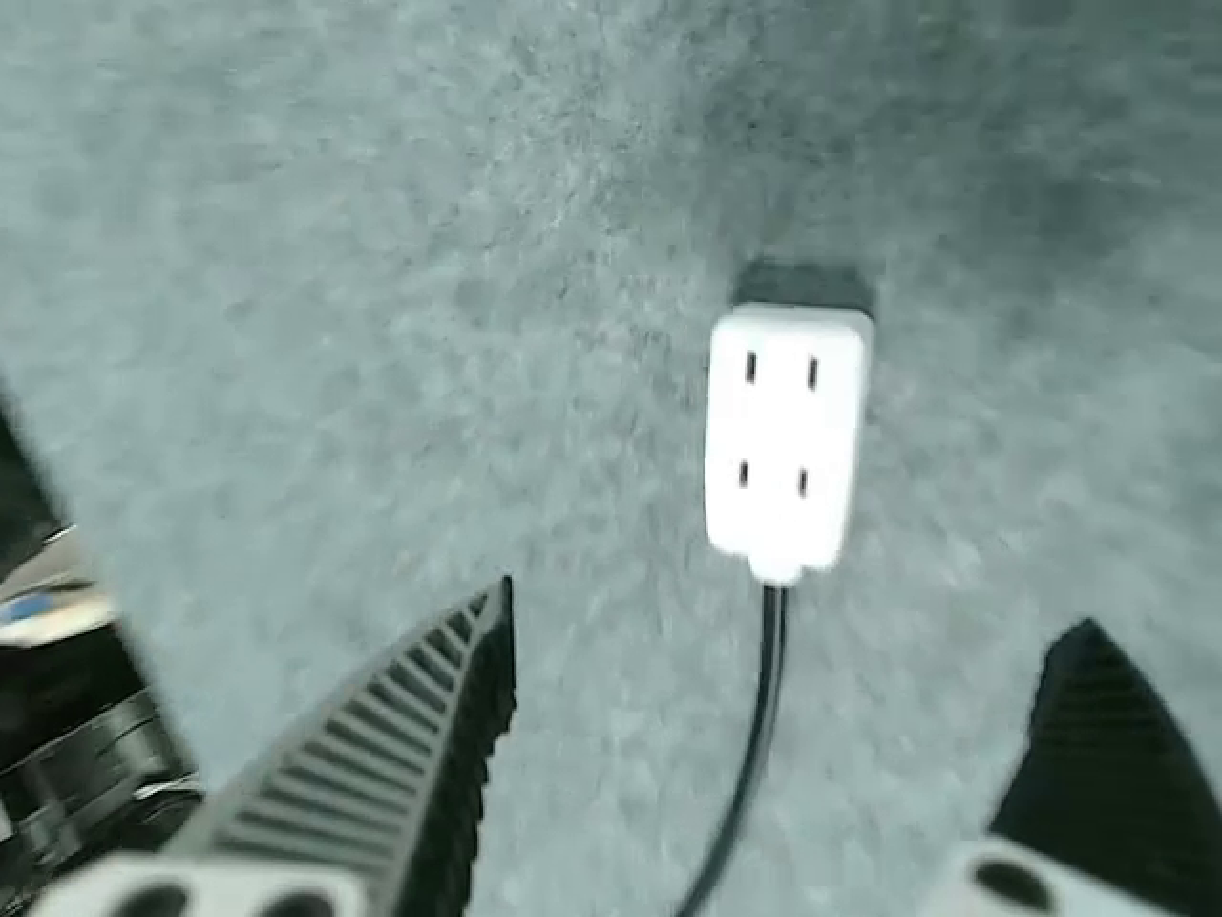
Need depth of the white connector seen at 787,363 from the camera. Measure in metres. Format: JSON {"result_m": 0.173}
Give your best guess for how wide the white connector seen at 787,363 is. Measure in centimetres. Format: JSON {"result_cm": 3.1}
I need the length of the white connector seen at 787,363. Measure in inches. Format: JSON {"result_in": 2.5}
